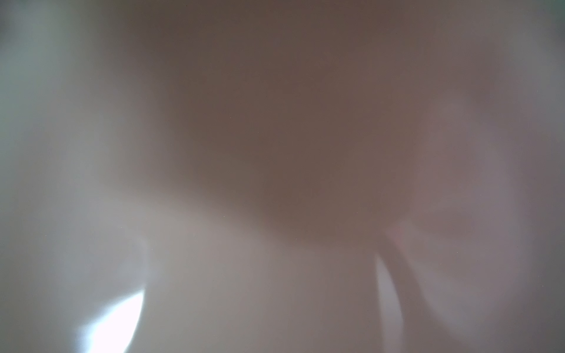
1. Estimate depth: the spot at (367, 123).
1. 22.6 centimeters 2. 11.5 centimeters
2
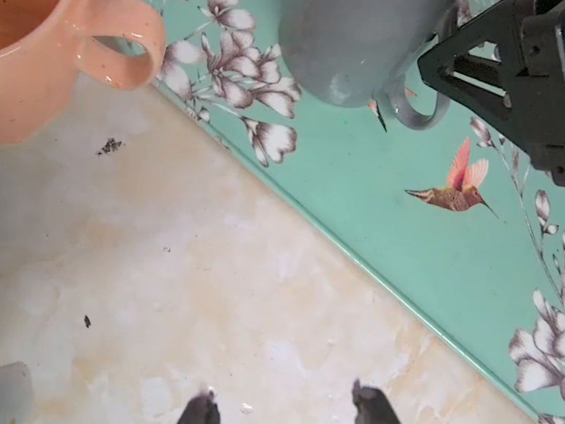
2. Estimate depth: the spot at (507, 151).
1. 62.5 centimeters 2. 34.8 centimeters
2
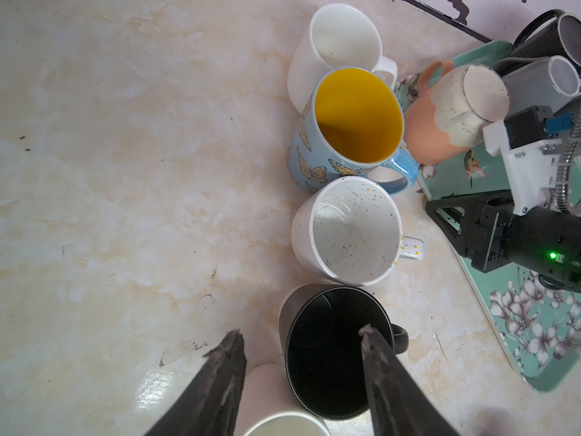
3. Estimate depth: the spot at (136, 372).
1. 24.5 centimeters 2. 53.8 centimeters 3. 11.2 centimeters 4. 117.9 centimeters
1
